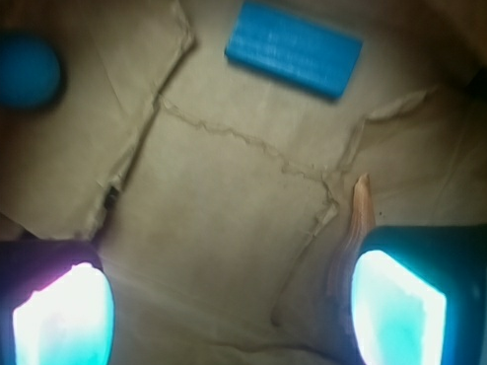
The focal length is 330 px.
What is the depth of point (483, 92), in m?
0.153
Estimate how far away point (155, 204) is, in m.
0.178
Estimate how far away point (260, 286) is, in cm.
17.2
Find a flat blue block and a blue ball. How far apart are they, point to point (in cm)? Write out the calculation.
Flat blue block: at (293, 46), depth ≈ 16.1 cm
Blue ball: at (19, 69), depth ≈ 16.9 cm
Difference in the image plane ≈ 14.4 cm
Depth difference = 16.9 − 16.1 = 0.8 cm
Straight-line distance = √(difference in the image plane² + depth difference²) = √(14.4² + 0.8²) = 14.4 cm
